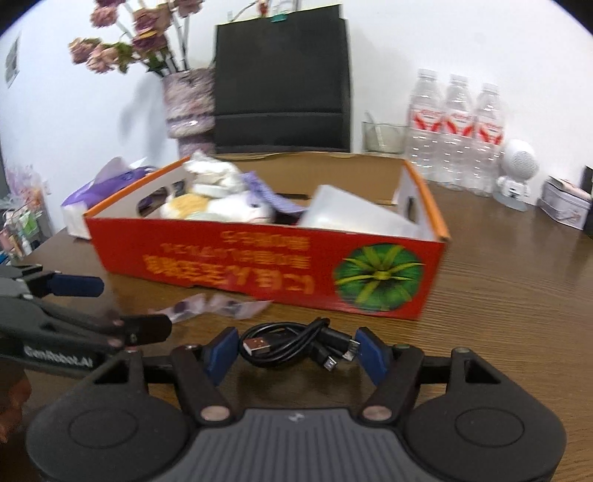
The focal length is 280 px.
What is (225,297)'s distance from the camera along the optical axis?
212mm

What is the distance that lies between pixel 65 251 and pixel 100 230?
190 mm

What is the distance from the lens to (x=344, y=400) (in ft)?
0.474

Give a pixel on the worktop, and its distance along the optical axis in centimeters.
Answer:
[500,297], 20.6 centimeters

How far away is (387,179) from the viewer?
0.345 m

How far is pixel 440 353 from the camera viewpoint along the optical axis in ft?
0.544

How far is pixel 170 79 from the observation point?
0.419 metres

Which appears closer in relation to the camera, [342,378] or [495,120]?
[342,378]

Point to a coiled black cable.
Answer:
(293, 345)

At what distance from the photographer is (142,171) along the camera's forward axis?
37.7cm

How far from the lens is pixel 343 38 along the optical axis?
313mm

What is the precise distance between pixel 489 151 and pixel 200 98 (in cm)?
56.6

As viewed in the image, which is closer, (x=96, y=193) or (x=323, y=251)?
(x=323, y=251)

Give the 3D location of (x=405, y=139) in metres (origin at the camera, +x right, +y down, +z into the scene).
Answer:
(0.196, -0.231, 0.436)

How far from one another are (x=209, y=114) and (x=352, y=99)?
0.290 meters

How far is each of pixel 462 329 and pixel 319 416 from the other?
0.575 ft

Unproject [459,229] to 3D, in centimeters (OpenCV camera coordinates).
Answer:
(21.2, -5.0, 31.5)

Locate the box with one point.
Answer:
(259, 267)

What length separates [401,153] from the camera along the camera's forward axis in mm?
445

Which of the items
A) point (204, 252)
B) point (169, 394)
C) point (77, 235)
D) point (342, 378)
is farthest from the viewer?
point (77, 235)
